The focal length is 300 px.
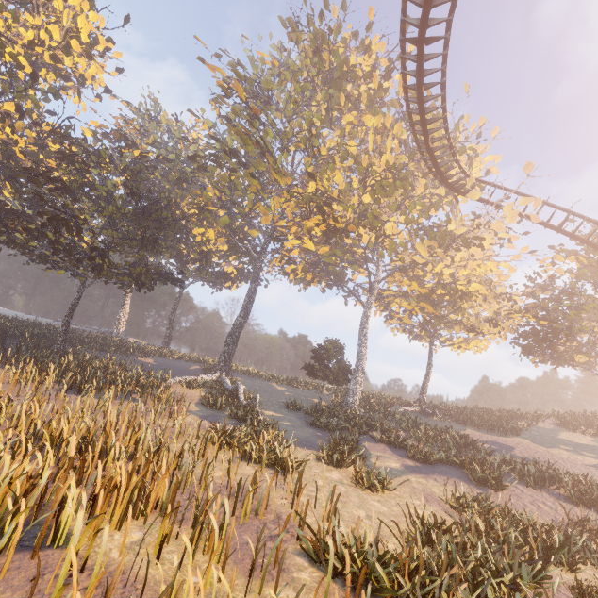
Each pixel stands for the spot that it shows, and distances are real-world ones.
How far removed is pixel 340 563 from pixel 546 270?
1279 inches

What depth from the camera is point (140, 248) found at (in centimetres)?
2718

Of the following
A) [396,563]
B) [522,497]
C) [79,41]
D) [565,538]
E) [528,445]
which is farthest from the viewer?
[79,41]

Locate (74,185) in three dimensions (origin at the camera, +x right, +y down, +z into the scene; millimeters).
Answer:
(-15069, -7636, 20320)

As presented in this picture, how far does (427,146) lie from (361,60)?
1815 cm

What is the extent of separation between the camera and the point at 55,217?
19.4 meters

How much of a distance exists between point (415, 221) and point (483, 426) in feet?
74.4

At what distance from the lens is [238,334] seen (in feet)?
103

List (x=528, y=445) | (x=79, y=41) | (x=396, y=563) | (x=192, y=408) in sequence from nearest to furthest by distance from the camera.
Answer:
(x=396, y=563)
(x=192, y=408)
(x=528, y=445)
(x=79, y=41)

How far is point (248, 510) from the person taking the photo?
7692 millimetres

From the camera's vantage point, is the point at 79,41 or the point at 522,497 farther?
the point at 79,41

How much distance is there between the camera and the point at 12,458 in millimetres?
6514

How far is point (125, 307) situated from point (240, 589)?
1835 inches

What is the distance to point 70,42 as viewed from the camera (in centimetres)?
2726

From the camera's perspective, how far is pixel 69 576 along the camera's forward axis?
452 cm

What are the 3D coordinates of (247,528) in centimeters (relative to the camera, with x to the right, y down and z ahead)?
(-124, 554, 726)

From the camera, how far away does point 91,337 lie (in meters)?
35.9

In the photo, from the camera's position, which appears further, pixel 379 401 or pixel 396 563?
pixel 379 401

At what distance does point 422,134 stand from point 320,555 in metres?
22.9

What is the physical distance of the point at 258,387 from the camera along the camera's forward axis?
106ft

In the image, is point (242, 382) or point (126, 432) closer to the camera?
point (126, 432)

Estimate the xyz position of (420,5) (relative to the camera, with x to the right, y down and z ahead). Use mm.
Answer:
(5164, -12521, 12912)

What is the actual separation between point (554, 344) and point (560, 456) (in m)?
8.80
